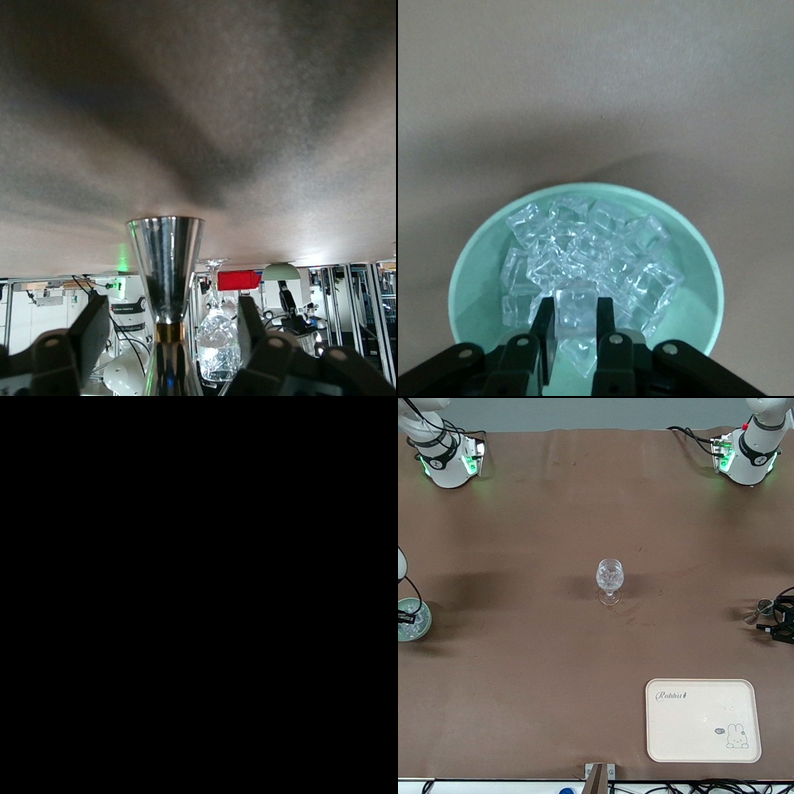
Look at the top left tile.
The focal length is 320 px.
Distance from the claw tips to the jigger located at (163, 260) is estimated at 3.8 centimeters.
